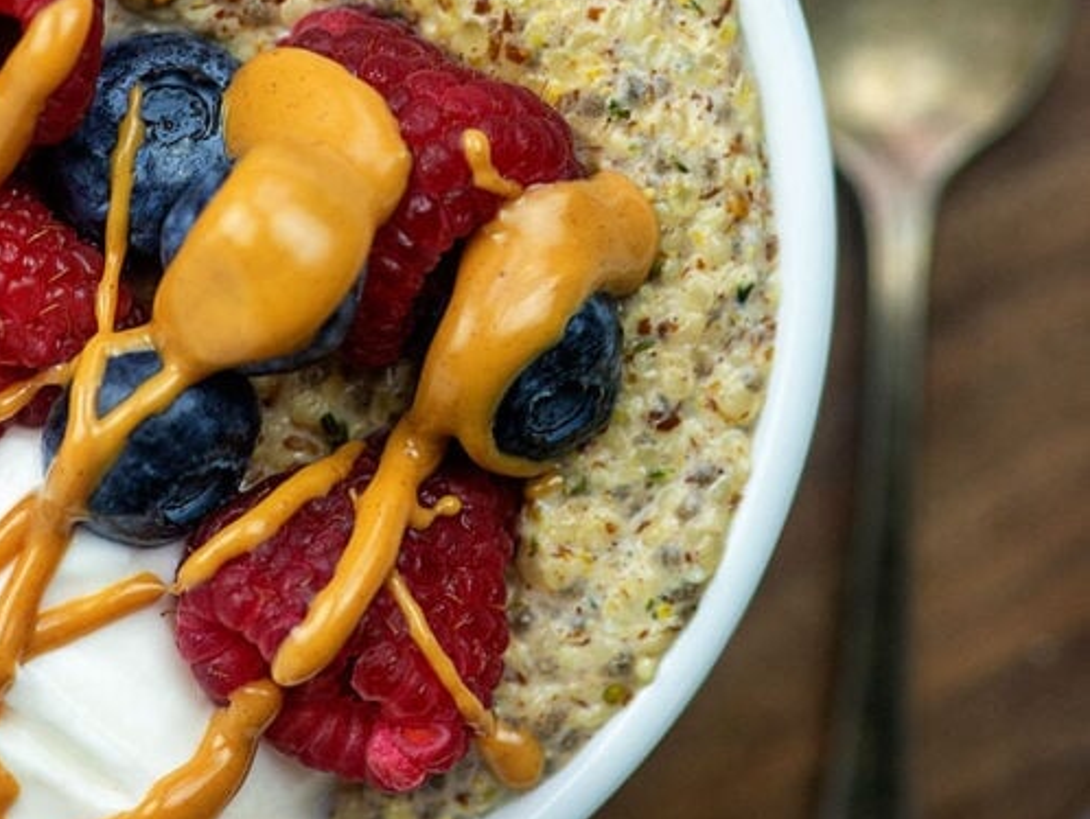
<question>Before I go further, how long is the blueberry at column 165, row 130? Reply in plain English.</question>
<answer>In real life, the blueberry at column 165, row 130 is about 1.7cm long.</answer>
<question>What is the depth value of the spoon handle? Reply in plain English.</question>
<answer>The spoon handle has a depth from the camera of 28.9cm.</answer>
<question>Please work out how wide the raspberry at column 436, row 165 is. Reply in plain English.</question>
<answer>The raspberry at column 436, row 165 is roughly 2.2cm across.</answer>
<question>What's the distance from my viewpoint to the raspberry at column 436, row 165? Reply in plain English.</question>
<answer>The raspberry at column 436, row 165 is at a depth of 21.5cm.</answer>
